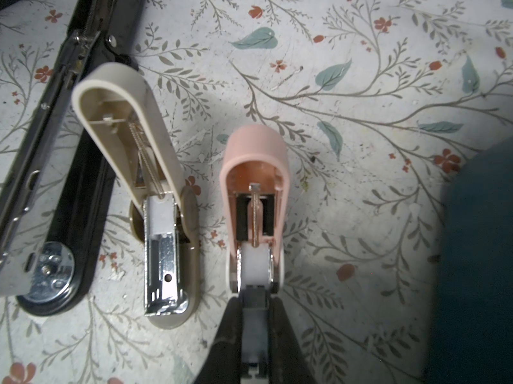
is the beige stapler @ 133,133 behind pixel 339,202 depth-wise No.
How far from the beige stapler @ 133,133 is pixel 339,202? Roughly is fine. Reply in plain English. Roughly 112 millimeters in a straight line.
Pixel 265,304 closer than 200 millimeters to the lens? Yes.
